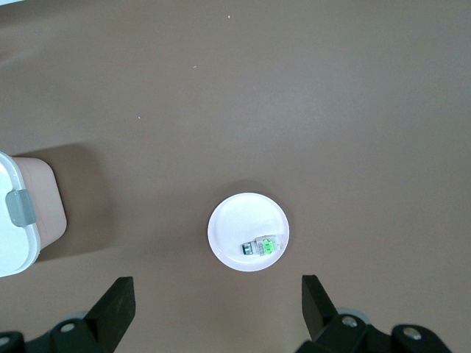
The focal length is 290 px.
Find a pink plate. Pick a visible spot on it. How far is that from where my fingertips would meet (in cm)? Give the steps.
Where the fingertips would meet: pixel (218, 281), depth ≈ 16.4 cm
Pink plate: pixel (232, 221), depth ≈ 65.4 cm
Forward = object depth - fingertip depth = 65.4 - 16.4 = 49.0 cm
Right of the fingertips ≈ -0.1 cm
Down from the fingertips ≈ 4.1 cm
Distance = √(forward² + right² + down²) = √(49.0² + (-0.1)² + 4.1²) = 49.2 cm
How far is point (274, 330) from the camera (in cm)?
68.9
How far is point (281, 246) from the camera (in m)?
0.65
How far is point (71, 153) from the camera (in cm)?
64.7
